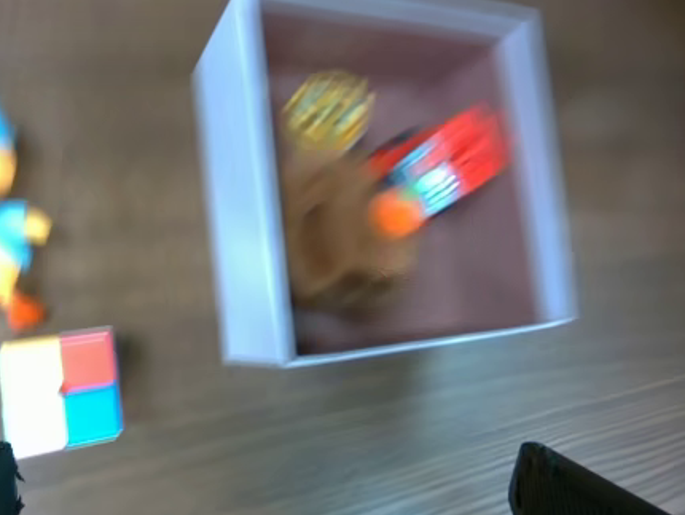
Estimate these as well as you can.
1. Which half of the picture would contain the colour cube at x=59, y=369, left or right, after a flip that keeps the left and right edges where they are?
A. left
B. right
A. left
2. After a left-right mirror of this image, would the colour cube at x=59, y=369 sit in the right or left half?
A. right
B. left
A. right
